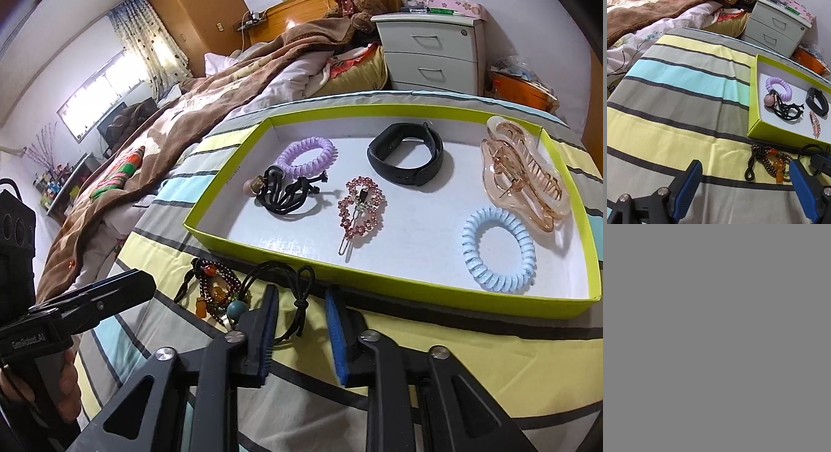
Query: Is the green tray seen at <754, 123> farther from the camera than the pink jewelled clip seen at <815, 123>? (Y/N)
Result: N
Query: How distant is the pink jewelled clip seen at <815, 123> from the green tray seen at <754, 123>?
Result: The distance is about 13.0 cm.
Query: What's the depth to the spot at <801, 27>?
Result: It's about 71.4 cm away.
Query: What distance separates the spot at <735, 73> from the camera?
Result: About 23.8 cm from the camera.
